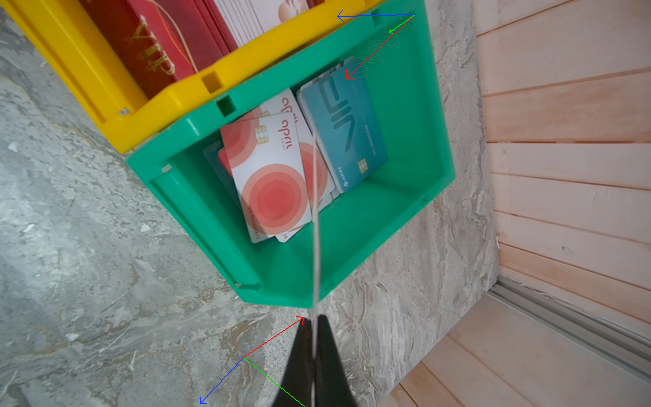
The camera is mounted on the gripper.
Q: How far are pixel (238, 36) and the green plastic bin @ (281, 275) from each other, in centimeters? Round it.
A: approx. 15 cm
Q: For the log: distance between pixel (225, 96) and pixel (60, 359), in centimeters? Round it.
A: approx. 21 cm
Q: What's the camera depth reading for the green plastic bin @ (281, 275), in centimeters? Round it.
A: approx. 16 cm
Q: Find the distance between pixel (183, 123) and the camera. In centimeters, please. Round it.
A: approx. 9 cm
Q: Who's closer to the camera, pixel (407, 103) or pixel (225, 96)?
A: pixel (225, 96)
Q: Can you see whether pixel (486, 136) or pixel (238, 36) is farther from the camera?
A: pixel (486, 136)
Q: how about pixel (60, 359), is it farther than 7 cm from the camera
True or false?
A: true
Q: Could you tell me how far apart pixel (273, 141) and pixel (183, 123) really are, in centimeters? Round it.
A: approx. 8 cm
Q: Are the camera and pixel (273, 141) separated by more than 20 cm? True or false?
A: false
